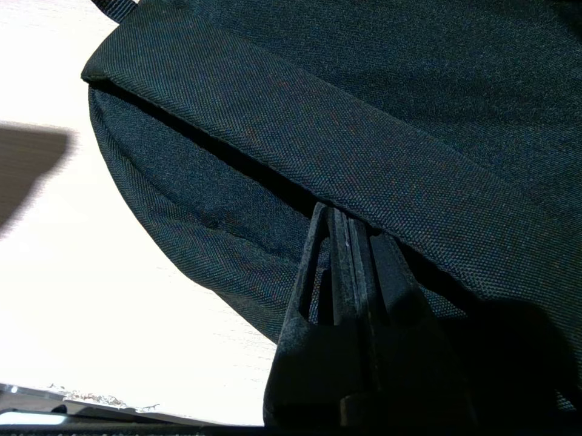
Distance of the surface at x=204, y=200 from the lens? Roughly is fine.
It's roughly 6 in from the lens.
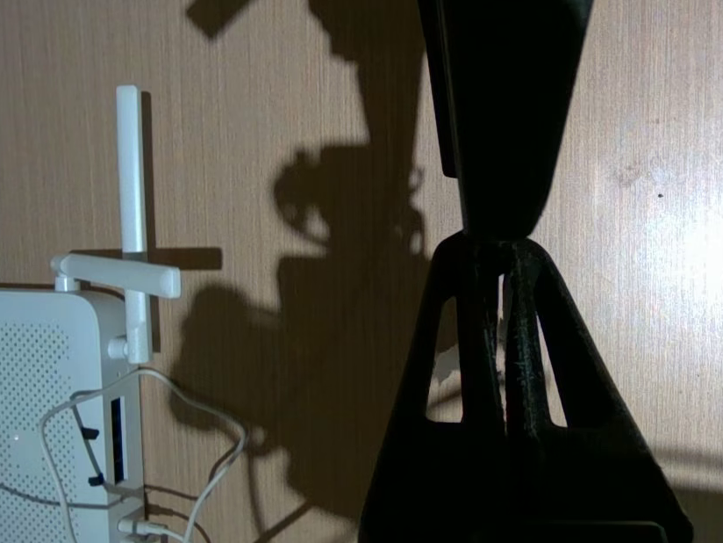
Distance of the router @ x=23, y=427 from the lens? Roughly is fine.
It's roughly 15 in from the lens.
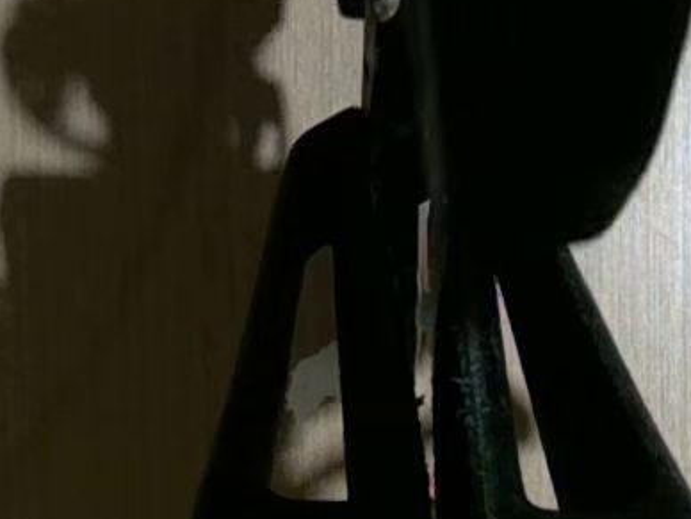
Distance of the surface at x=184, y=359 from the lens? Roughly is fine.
It's roughly 14 in from the lens.
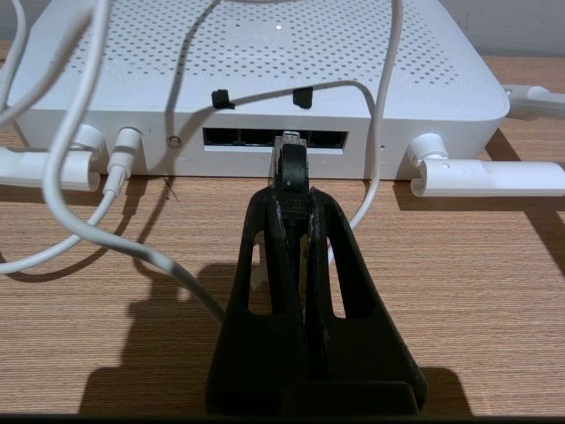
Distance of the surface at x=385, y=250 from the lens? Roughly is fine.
It's roughly 6 in from the lens.
